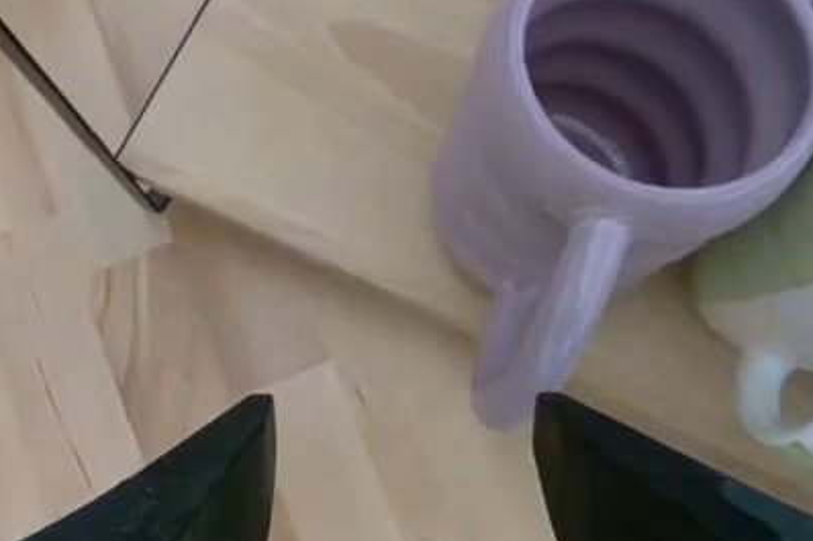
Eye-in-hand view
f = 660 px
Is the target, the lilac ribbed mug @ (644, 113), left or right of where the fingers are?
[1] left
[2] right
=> [2]
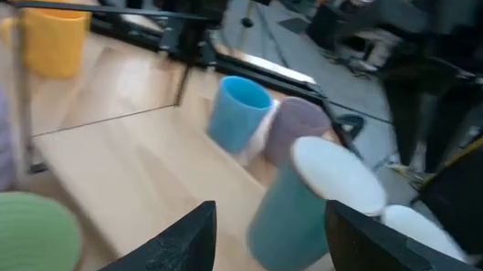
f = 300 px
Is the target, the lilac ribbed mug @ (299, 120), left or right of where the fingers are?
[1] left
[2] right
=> [2]
